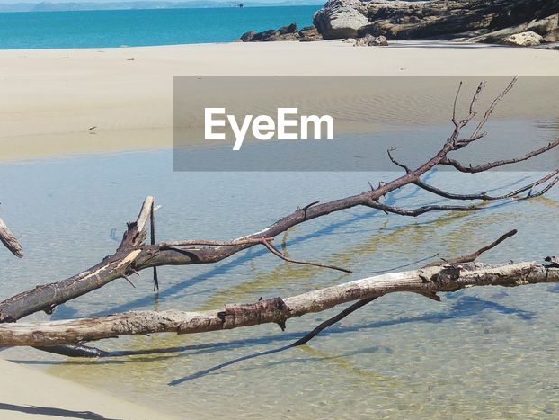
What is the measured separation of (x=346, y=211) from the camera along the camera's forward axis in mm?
9970

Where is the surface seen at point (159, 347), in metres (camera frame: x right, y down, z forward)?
(-0.84, 0.96, 5.95)

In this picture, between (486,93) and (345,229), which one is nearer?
(345,229)

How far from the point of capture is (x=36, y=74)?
2281 cm

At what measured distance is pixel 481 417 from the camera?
4672 mm

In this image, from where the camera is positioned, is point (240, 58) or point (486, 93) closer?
point (486, 93)

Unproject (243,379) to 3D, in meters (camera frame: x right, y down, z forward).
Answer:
(-0.22, 1.07, 5.35)

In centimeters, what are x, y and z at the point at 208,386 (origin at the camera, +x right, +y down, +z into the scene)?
(-43, 109, 526)

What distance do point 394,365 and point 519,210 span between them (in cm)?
461

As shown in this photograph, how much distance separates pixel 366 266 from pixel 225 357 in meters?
2.25

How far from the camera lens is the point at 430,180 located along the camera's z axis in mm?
11243

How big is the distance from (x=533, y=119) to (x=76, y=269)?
11361 millimetres

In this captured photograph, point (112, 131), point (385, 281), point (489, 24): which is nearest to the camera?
point (385, 281)

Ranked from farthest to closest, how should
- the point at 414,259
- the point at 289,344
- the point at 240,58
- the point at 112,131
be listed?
the point at 240,58 > the point at 112,131 > the point at 414,259 > the point at 289,344

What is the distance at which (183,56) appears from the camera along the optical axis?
29611 mm

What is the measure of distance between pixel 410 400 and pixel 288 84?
1725cm

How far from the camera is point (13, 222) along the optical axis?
938 centimetres

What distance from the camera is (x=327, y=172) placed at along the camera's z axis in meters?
11.9

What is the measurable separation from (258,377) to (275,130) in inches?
432

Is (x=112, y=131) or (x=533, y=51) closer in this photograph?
(x=112, y=131)

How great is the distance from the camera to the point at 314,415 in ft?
15.9

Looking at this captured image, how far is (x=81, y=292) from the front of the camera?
185 inches

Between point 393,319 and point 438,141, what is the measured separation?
814cm
